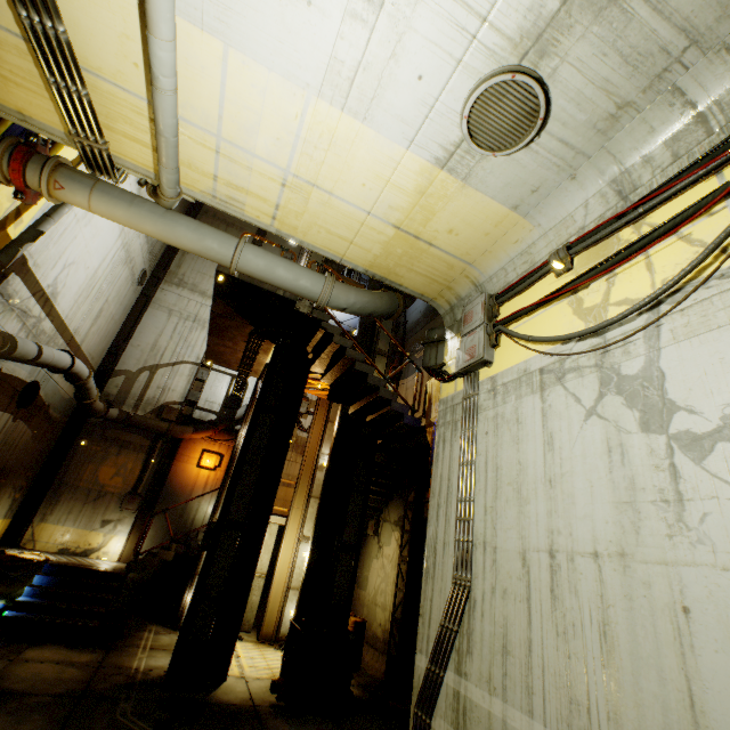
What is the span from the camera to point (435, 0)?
3.05 metres

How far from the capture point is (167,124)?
4160 mm

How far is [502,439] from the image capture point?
4.31m

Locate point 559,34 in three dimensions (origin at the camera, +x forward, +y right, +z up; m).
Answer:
(3.11, 1.66, 2.81)

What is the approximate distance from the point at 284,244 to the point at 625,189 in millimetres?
18750

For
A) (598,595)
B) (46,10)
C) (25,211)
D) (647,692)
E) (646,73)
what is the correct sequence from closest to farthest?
(647,692) < (598,595) < (646,73) < (46,10) < (25,211)

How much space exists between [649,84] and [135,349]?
1734 centimetres

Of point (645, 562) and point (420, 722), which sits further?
point (420, 722)

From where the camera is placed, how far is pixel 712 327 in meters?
2.71

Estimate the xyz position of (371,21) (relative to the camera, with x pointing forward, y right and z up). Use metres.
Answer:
(3.24, 0.06, 3.05)

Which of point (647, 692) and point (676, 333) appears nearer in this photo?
point (647, 692)

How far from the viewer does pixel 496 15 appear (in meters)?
3.07

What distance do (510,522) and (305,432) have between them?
1411cm

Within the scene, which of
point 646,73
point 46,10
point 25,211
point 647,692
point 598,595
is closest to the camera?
point 647,692

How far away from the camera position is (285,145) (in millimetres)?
4414

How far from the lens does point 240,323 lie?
10555 millimetres

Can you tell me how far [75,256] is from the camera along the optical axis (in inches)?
396

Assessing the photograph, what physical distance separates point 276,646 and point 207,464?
6907 mm

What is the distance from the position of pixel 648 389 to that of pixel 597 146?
2.63 meters

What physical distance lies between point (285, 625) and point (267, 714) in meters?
5.50

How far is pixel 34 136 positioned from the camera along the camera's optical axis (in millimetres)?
4816

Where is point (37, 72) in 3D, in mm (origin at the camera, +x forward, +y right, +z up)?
(4156, -3734, 3331)

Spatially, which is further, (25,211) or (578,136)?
(25,211)
